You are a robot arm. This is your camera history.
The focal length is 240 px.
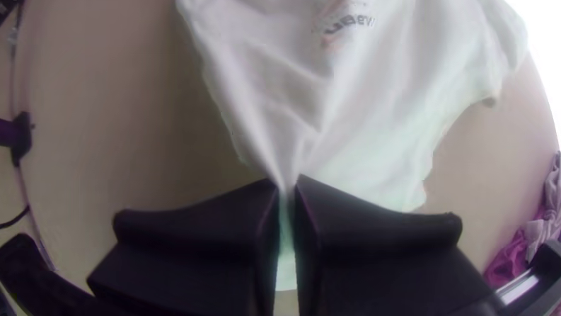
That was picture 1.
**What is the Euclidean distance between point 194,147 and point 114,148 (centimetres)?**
Approximately 7.3 cm.

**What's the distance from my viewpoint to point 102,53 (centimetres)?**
Approximately 16.6 cm.

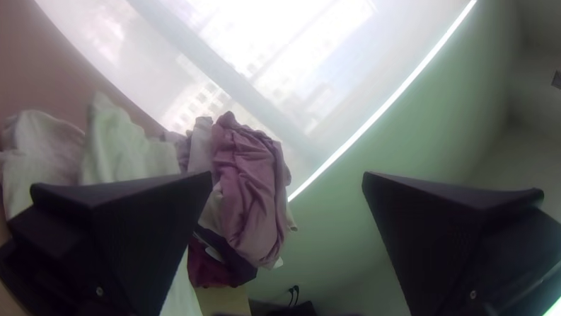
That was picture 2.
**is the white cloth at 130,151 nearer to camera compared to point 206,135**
Yes.

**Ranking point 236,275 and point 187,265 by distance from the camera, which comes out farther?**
Point 236,275.

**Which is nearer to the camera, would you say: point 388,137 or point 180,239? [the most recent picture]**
Point 180,239.

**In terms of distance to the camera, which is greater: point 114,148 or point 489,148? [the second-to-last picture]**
Point 489,148.

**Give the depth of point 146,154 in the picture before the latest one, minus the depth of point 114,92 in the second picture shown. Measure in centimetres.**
-26.5 cm.

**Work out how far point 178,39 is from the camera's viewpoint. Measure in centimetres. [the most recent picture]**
Approximately 56.2 cm.

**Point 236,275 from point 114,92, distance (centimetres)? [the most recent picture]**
Approximately 44.5 cm.

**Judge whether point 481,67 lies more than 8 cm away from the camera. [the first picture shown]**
Yes.

